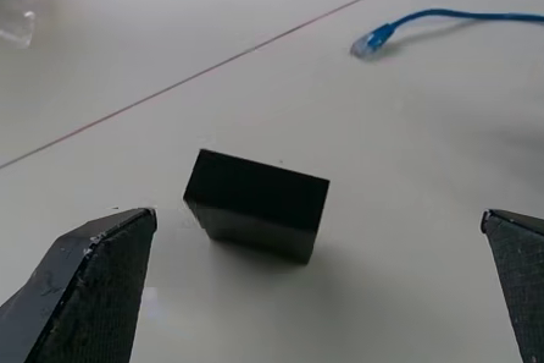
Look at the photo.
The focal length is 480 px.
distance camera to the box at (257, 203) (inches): 5.5
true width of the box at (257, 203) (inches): 1.6
